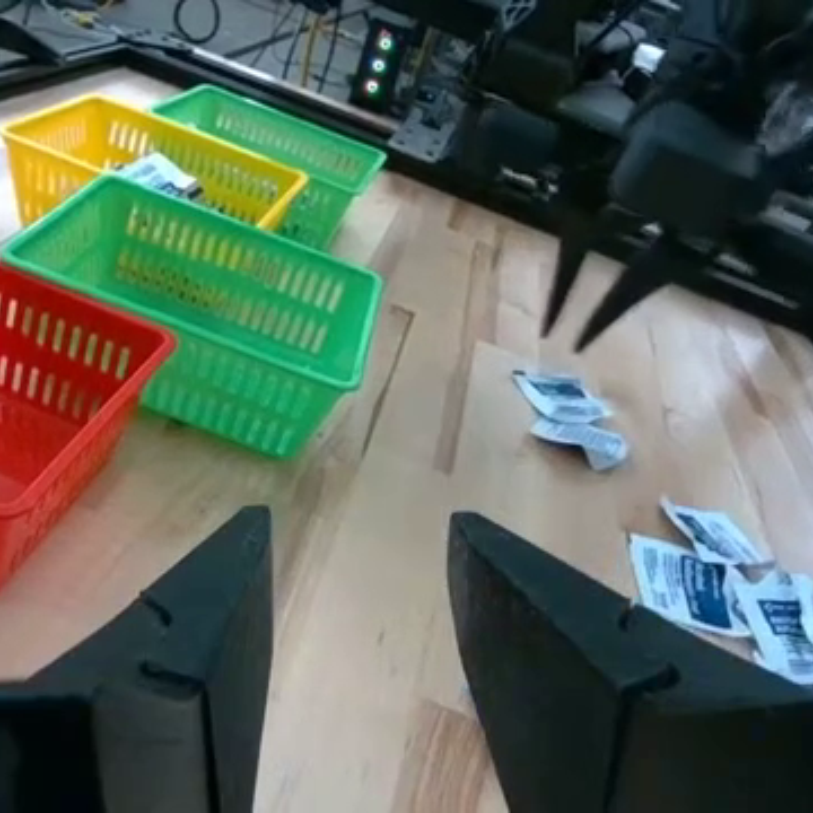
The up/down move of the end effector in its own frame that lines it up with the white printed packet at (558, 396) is 0.094m down.
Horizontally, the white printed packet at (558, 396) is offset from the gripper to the right.
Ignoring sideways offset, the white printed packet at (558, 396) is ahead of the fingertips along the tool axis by 0.345m.
